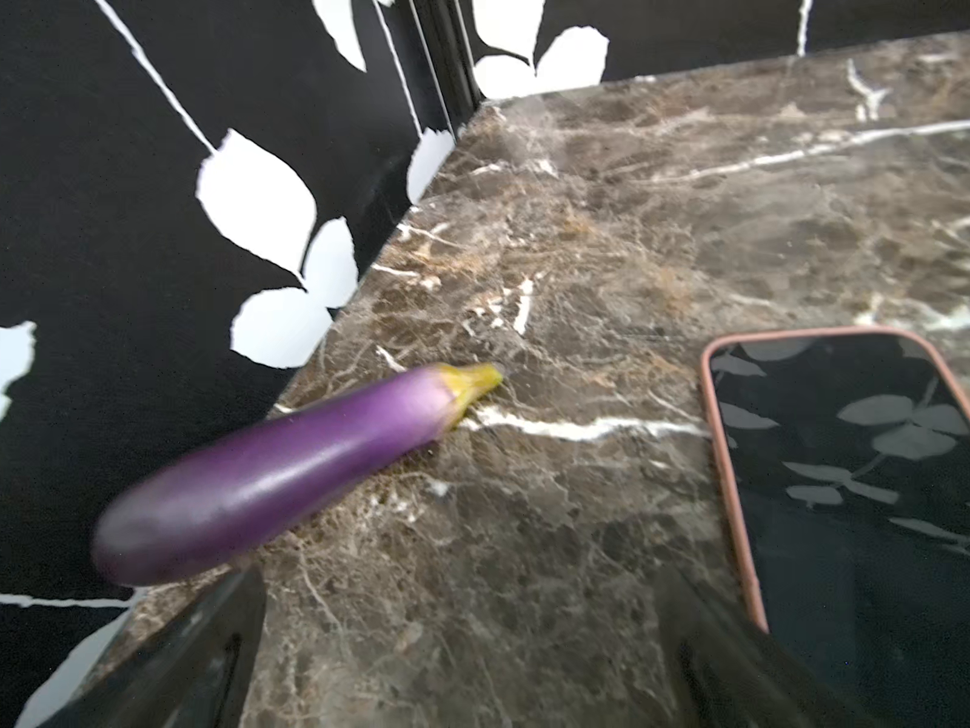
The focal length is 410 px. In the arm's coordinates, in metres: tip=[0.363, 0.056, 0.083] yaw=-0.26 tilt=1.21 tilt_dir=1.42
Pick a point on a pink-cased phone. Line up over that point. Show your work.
Pink-cased phone: pixel (752, 589)
Going straight down, the gripper lands at: (513, 638)
Error right in the picture ~ 0.081 m
Error up in the picture ~ 0.008 m
Picture right, in the arm's axes = (cos(yaw), sin(yaw)) = (cos(-0.26), sin(-0.26)) = (0.966, -0.257)
Picture up, in the arm's axes = (-sin(yaw), cos(yaw)) = (0.257, 0.966)
Move = error right * picture right + error up * picture up = 0.081 * (0.966, -0.257) + 0.008 * (0.257, 0.966) = (0.080, -0.013) m
Goal = tip + move = (0.363, 0.056) + (0.080, -0.013) = (0.443, 0.043) m
Distance to move = sqrt(0.080**2 + (-0.013)**2) = 0.081 m
Lined up before moving (within 0.02 m)? 0.081 >= 0.02, so no
